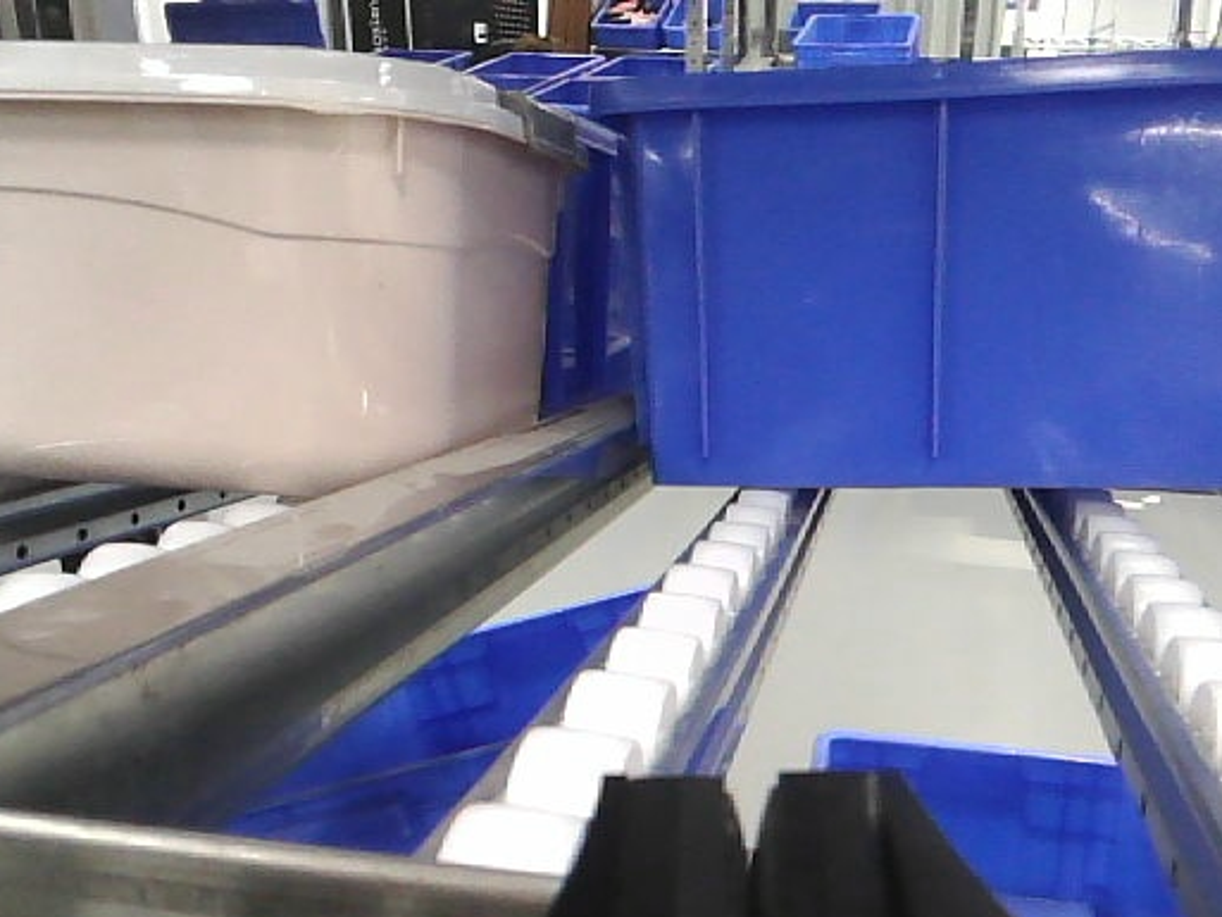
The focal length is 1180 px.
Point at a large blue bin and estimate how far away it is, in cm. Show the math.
Pixel: (1173, 267)
Endpoints: (1048, 60), (1048, 484)
Apparent size = 484 − 60 = 424 px
Real size ≈ 16.9 cm
Depth = focal length × real size / apparent size = 1180 × 16.9 / 424 = 47.0 cm
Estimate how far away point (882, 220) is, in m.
0.485
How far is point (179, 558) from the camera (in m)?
0.276
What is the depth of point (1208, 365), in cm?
48.5
